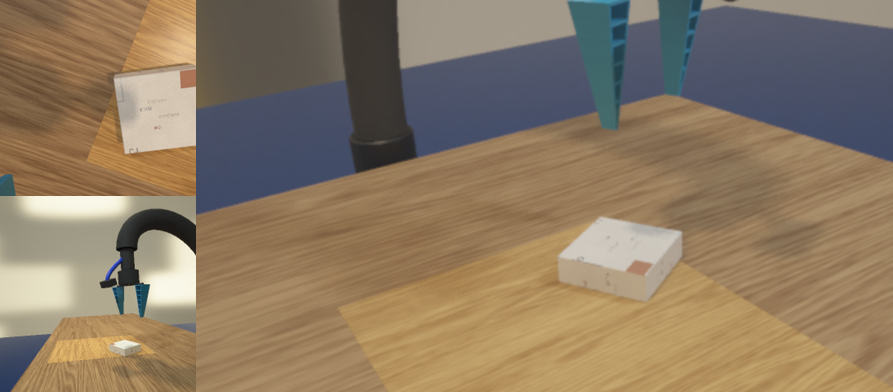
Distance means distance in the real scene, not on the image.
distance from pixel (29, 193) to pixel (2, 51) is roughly 17.7 cm
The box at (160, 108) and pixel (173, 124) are 2.3 cm apart.
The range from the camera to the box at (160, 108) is 21.6 cm.
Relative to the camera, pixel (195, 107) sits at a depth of 21.1 cm.
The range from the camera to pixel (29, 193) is 29.4 cm.
